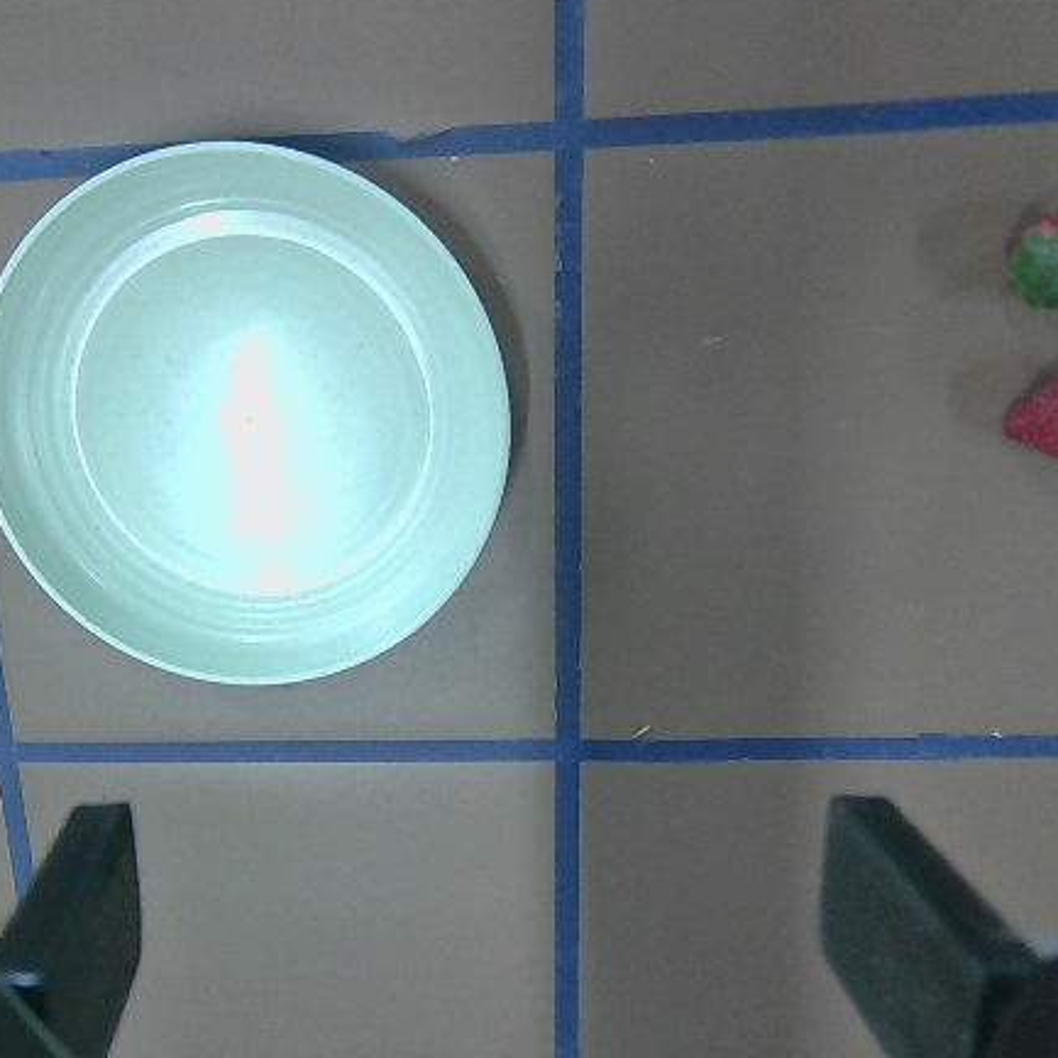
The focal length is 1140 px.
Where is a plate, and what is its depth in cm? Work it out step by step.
Location: (238, 384)
Endpoints: (240, 142), (240, 682)
Size in pixels = 682 - 142 = 540 px
True size ~ 19.6 cm
Distance from the camera = focal length * true size / size in pixels = 1140 * 19.6 / 540 = 41.4 cm
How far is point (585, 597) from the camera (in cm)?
44.4
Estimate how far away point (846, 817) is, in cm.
13.7
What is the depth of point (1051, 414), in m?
0.39
